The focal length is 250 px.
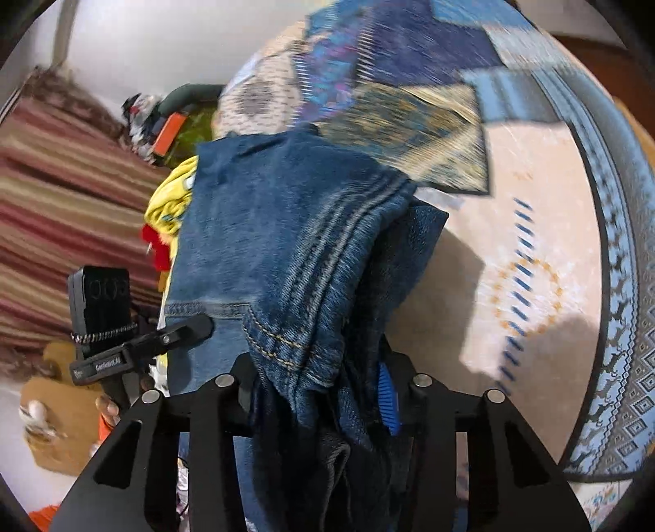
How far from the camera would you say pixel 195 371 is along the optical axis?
0.495ft

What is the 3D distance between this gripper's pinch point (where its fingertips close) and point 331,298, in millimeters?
53

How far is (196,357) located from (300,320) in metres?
0.115

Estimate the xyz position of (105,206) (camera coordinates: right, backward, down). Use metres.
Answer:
(-1.462, -1.228, -0.446)

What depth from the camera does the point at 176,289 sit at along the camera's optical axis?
6.82 inches

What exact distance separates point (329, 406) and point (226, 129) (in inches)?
22.89

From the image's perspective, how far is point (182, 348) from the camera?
0.524 ft

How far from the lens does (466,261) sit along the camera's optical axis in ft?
0.536

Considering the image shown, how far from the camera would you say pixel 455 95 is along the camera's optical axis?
0.189m

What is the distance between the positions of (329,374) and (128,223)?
1.872 meters

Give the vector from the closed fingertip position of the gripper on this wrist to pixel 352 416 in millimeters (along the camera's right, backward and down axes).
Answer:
(11, 48, 17)

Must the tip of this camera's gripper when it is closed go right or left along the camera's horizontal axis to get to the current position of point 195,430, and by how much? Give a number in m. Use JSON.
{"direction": "left", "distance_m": 0.034}

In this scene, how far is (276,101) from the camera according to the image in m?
0.424

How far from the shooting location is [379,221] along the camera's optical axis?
88mm

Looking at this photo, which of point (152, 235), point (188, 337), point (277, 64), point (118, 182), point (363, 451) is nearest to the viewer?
point (363, 451)

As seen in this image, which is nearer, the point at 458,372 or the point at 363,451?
the point at 363,451

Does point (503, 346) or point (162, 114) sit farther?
point (162, 114)

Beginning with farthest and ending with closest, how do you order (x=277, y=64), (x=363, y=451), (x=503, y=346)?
1. (x=277, y=64)
2. (x=503, y=346)
3. (x=363, y=451)

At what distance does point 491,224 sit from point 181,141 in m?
1.608

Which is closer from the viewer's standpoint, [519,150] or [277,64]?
[519,150]

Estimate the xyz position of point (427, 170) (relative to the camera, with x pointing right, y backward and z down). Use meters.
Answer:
(0.097, -0.199, -0.091)

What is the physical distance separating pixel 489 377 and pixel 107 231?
1950 mm

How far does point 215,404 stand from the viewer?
0.207ft

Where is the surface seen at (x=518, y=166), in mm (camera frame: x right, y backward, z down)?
(164, -145, -86)

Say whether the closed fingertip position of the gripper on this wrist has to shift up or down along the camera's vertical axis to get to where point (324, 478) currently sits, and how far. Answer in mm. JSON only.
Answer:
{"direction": "down", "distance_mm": 41}

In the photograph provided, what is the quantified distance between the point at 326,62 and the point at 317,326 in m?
0.406

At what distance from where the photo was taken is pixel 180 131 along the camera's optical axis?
1167 mm
